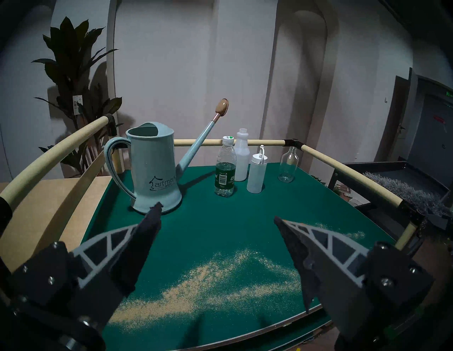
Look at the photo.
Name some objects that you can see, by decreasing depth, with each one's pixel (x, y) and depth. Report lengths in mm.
- green potted plant: [71, 47], 727 mm
- clear glass bottle: [289, 160], 629 mm
- white squeeze bottle: [242, 150], 598 mm
- white plastic bottle: [258, 165], 530 mm
- clear glass bottle: [226, 162], 495 mm
- sawdust: [359, 235], 420 mm
- light blue watering can: [155, 176], 404 mm
- sawdust: [210, 285], 290 mm

